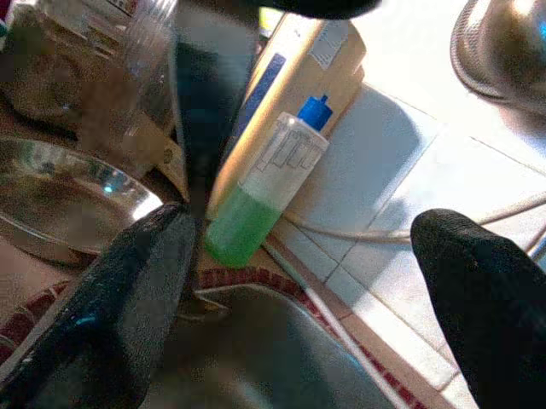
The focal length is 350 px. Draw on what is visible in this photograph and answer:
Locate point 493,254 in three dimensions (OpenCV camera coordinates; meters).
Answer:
(0.046, 0.011, 0.070)

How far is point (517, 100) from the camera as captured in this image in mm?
354

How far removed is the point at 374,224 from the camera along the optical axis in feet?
1.534

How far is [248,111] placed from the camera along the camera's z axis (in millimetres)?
376

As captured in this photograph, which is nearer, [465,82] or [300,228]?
[465,82]

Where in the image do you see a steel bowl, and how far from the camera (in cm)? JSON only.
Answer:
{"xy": [60, 204], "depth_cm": 29.0}

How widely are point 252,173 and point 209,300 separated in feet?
0.450

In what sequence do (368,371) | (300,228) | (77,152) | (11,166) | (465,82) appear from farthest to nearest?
(300,228) → (465,82) → (368,371) → (77,152) → (11,166)

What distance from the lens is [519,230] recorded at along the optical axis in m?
0.378

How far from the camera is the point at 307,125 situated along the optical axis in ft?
1.143

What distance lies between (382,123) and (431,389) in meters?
0.343

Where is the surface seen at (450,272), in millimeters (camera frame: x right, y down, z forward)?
(44, 18, 83)

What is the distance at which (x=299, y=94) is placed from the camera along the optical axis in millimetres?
370

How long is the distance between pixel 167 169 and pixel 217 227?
11.5 cm

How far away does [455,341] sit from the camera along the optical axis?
82mm

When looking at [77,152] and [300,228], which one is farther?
[300,228]

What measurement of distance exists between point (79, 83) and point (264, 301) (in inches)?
12.91

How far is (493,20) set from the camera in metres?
0.339
